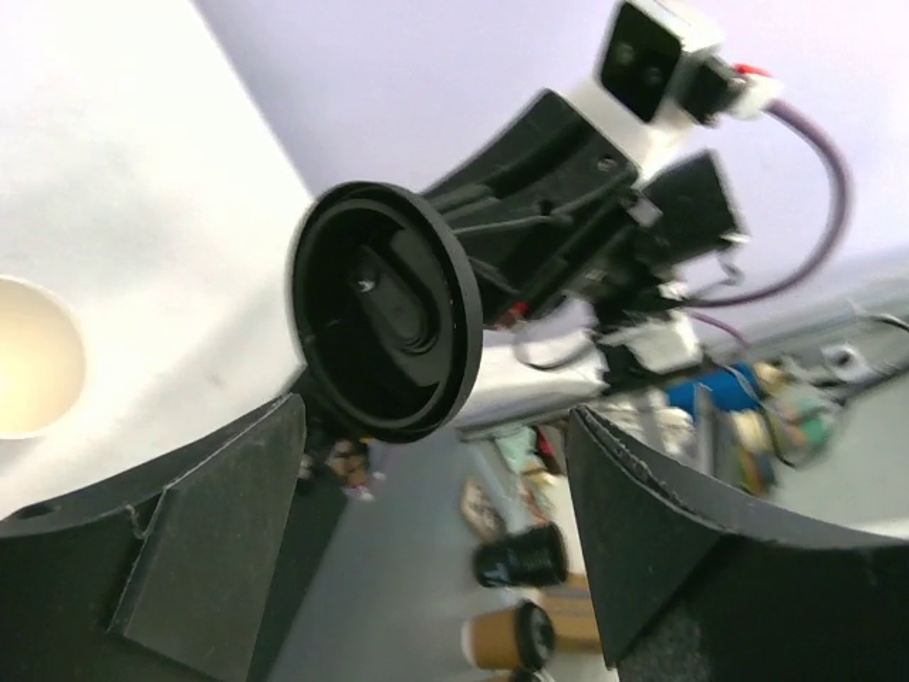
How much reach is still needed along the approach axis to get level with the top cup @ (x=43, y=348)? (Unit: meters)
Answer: 0.156 meters.
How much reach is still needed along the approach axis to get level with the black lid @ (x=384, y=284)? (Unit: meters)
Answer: 0.062 meters.
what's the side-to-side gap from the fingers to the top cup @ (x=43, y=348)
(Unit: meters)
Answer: 0.280 meters left.
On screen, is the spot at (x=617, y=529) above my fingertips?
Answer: No.
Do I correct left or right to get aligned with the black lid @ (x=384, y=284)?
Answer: Left.
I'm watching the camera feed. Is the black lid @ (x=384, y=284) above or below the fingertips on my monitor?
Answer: Above.
